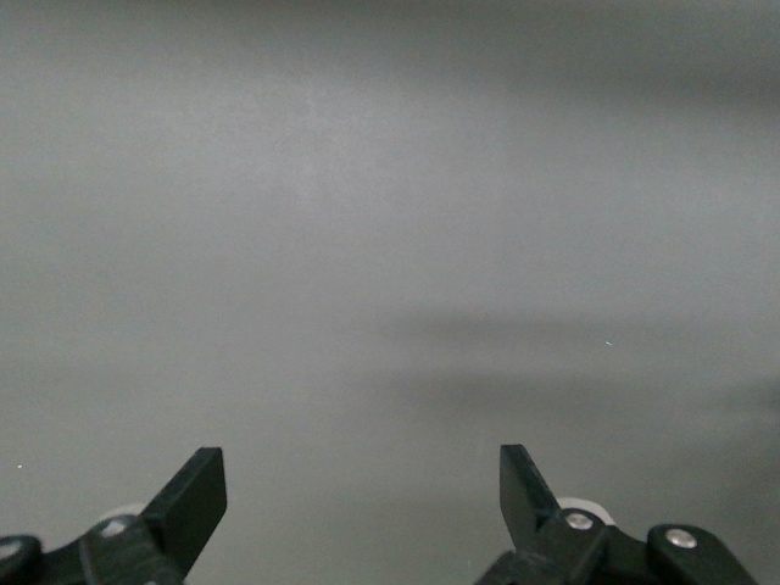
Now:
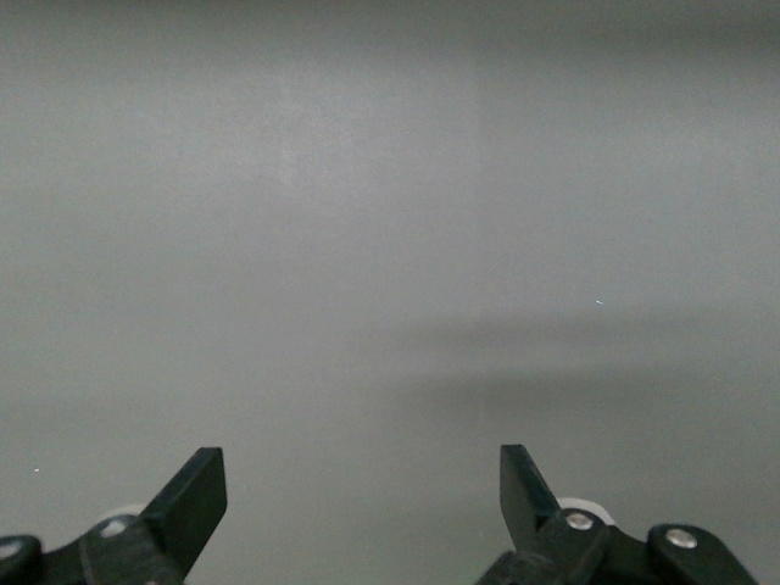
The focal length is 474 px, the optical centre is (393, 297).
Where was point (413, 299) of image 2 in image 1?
[423, 324]
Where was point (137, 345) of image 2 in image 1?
[136, 348]
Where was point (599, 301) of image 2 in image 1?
[608, 341]
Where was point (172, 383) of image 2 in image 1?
[170, 389]
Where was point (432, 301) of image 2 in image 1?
[442, 328]
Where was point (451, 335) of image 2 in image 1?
[458, 363]
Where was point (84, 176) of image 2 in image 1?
[95, 171]
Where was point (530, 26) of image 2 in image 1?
[566, 60]
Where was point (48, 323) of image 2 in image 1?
[45, 319]
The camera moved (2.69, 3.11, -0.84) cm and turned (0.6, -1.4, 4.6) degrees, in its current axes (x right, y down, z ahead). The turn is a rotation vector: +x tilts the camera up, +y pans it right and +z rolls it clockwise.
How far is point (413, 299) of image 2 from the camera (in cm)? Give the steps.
In image 1: (423, 324)
Lens distortion: small
Without the rotation = (423, 324) rotated by (-0.6, 1.4, -4.6) degrees = (437, 326)
Shift in y = 326 - 299 = 27 px
Pixels from centre = 326 - 297 = 29 px
Depth = (focal length * move down - pixels from centre * move ahead) / shift = (474 * 3.11 - 29 * (-0.84)) / 27 = (1474.14 - (-24.36)) / 27 = 1498.5 / 27 = 55.5 cm
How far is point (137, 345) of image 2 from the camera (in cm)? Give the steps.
In image 1: (136, 348)
Lens distortion: small
Without the rotation = (136, 348) rotated by (-0.6, 1.4, -4.6) degrees = (155, 372)
Shift in y = 372 - 345 = 27 px
Pixels from centre = 372 - 297 = 75 px
Depth = (focal length * move down - pixels from centre * move ahead) / shift = (474 * 3.11 - 75 * (-0.84)) / 27 = (1474.14 - (-63)) / 27 = 1537.14 / 27 = 56.9 cm
